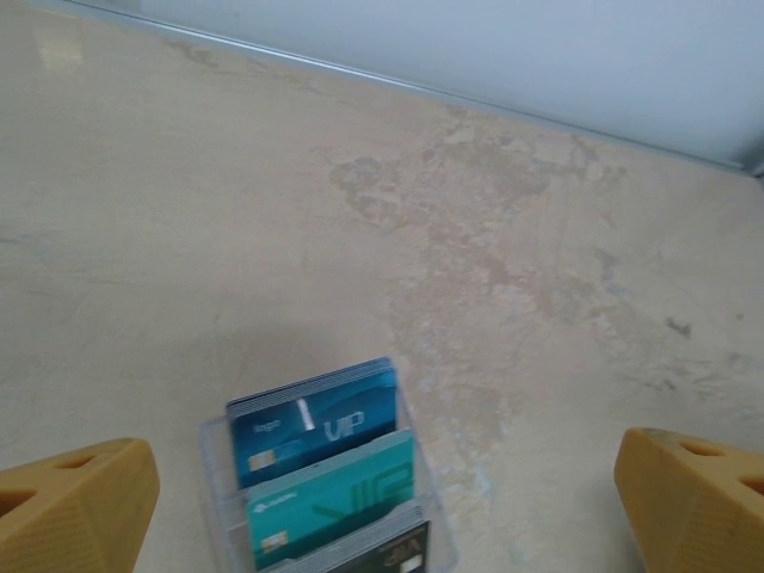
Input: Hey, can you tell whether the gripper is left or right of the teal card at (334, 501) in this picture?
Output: Right
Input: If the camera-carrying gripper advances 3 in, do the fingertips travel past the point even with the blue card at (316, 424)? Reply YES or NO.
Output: NO
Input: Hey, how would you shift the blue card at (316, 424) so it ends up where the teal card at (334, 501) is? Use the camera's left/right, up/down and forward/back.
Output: Right 0.4 in, down 1.4 in, back 0.2 in
